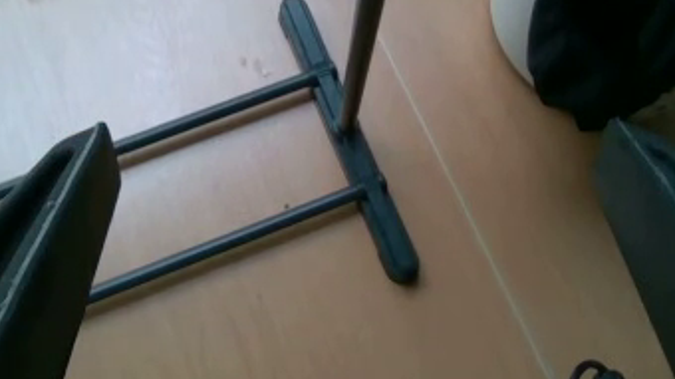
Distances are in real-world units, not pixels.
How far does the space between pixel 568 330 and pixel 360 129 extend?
1.149 feet

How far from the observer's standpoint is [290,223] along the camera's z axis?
2.664 ft

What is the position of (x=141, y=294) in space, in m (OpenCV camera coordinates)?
(-0.240, 0.129, 0.791)

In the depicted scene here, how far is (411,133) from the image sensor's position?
2.824ft

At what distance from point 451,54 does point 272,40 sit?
0.25m

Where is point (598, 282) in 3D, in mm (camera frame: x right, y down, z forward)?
(314, 112, 797)

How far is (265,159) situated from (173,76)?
0.569ft

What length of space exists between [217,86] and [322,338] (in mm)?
360

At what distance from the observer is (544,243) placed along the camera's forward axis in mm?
820

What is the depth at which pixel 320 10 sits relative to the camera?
35.81 inches

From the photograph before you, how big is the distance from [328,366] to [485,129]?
1.197 feet

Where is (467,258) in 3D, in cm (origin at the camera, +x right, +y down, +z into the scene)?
(16.1, 8.6, 81.6)

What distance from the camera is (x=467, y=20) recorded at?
2.982 ft

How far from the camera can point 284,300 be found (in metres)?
0.80

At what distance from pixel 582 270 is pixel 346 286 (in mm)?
288

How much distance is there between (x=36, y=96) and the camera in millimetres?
850

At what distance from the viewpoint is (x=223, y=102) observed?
2.790 ft

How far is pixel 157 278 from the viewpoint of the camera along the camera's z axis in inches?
31.19
